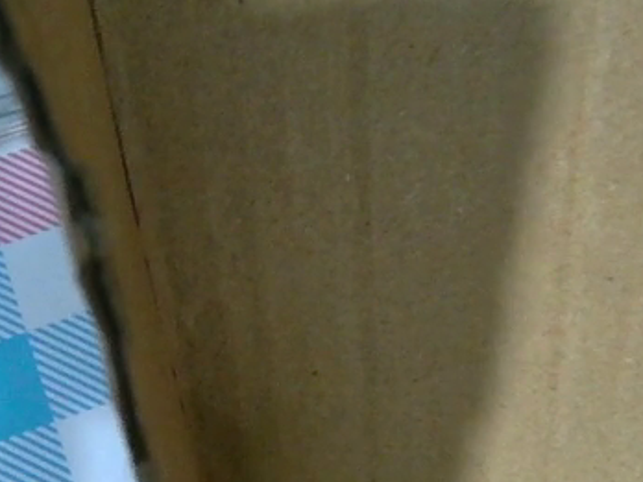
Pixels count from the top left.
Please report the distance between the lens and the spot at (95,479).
23.5 inches.
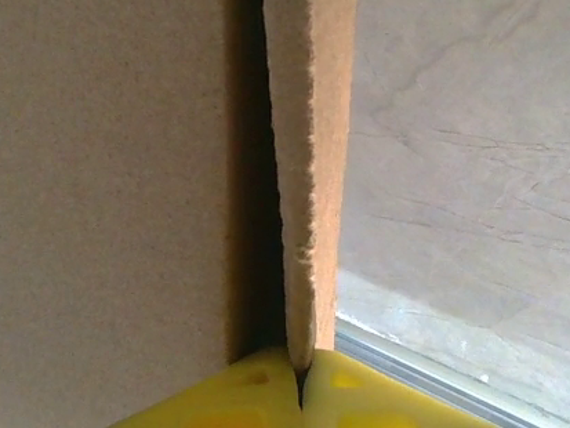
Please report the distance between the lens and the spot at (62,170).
3.7 inches.
